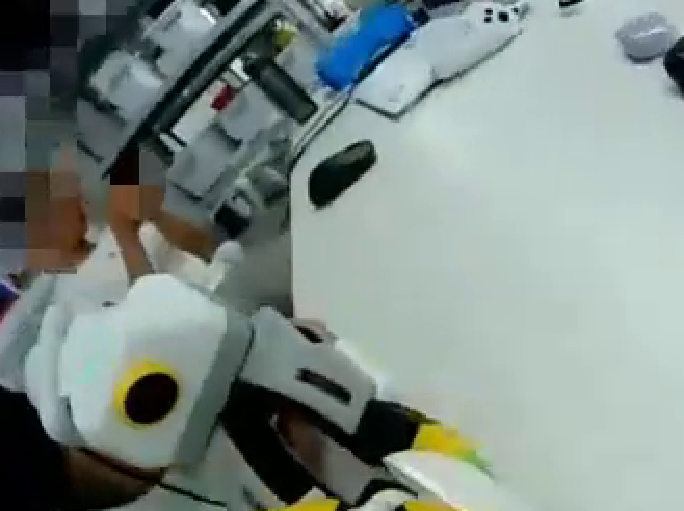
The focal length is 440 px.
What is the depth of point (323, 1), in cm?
508.0
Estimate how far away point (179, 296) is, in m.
0.159
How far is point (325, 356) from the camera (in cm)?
17.0
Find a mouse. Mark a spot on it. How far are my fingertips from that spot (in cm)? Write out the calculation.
Where the fingertips would meet: pixel (413, 473), depth ≈ 12.8 cm
Mouse: pixel (335, 173), depth ≈ 48.7 cm
Forward = object depth − fingertip depth = 48.7 − 12.8 = 35.9 cm
Right of the fingertips ≈ -5.8 cm
Down from the fingertips ≈ -19.4 cm
Straight-line distance = √(forward² + right² + down²) = √(35.9² + (-5.8)² + (-19.4)²) = 41.2 cm
